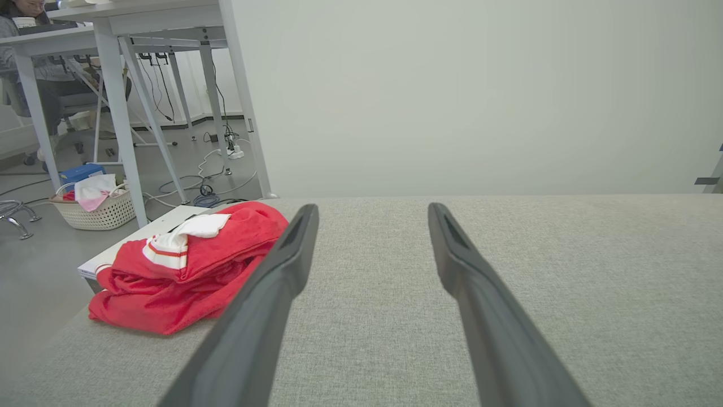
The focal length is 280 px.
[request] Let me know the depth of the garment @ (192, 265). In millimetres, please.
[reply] The camera is separated from the garment @ (192, 265) by 244mm.
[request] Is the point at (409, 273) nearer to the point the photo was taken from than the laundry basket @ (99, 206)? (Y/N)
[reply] Y
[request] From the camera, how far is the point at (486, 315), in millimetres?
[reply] The depth of the point at (486, 315) is 63mm.
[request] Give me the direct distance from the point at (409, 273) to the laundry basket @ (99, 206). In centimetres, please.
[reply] The 3D distance between the point at (409, 273) and the laundry basket @ (99, 206) comes to 132.1cm.
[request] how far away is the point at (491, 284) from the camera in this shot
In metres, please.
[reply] Along the camera's viewing axis, the point at (491, 284) is 0.069m out.
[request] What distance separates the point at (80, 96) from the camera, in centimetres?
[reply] Along the camera's viewing axis, the point at (80, 96) is 185.3cm out.
